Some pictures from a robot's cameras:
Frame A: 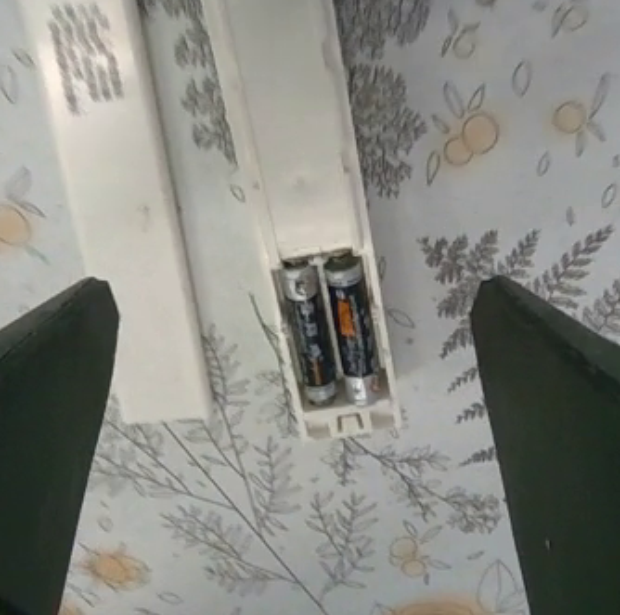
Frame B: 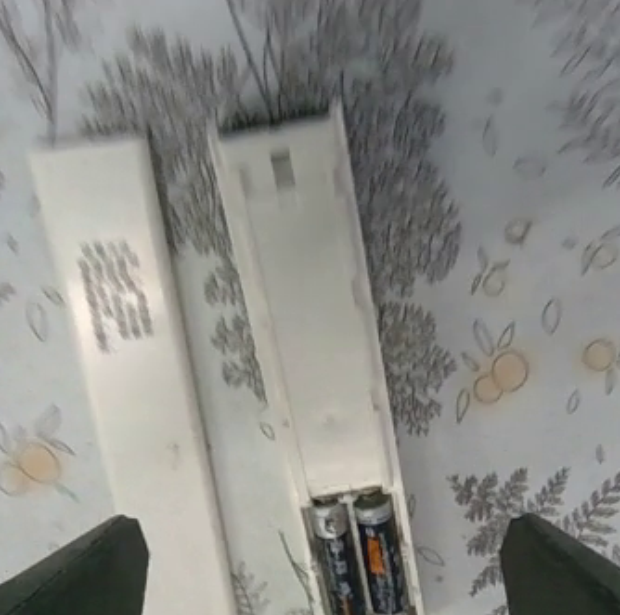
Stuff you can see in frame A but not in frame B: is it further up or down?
down
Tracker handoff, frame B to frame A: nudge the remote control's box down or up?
up
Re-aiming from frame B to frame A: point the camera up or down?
down
